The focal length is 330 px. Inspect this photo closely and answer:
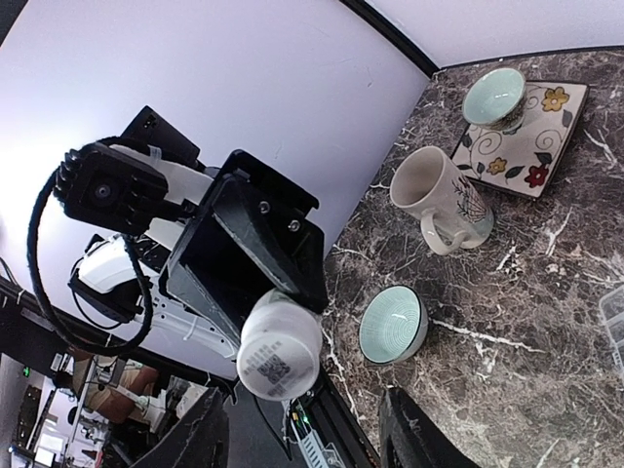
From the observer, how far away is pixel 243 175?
193 millimetres

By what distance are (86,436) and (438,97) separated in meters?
3.887

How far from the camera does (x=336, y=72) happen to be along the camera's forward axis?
71.9 centimetres

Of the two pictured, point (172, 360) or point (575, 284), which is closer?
point (575, 284)

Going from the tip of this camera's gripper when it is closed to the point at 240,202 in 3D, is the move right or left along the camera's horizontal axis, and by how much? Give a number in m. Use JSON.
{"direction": "left", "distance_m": 0.033}

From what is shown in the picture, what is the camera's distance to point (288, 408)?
604 millimetres

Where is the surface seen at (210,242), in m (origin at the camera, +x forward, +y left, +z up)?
(0.186, 0.053, -0.004)

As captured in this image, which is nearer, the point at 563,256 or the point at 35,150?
the point at 563,256

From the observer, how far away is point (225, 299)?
0.182 metres

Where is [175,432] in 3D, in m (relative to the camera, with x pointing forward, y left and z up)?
(0.067, 0.031, -0.048)

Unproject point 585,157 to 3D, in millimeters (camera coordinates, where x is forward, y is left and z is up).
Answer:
(318, -367, 100)

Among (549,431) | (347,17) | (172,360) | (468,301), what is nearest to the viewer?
(549,431)

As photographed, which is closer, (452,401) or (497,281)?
(452,401)

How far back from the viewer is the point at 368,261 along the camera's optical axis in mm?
631

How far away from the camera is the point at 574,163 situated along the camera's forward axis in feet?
1.087

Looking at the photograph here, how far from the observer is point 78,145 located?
0.583m

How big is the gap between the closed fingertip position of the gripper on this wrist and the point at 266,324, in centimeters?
3.6

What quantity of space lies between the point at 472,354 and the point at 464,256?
0.144m

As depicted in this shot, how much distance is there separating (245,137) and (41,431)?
3.821 m

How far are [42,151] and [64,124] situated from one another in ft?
0.259

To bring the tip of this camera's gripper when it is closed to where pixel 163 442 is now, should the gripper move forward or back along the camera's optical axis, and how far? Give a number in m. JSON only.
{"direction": "back", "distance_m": 0.031}

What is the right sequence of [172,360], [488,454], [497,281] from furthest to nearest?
[172,360] → [497,281] → [488,454]

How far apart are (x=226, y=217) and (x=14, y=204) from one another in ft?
2.368

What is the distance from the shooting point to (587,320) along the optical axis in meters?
0.251

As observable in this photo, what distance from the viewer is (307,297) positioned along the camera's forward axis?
14.6 cm

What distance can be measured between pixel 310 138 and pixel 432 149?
1.288 ft

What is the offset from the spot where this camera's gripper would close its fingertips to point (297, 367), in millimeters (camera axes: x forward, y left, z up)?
(25, 2, 2)
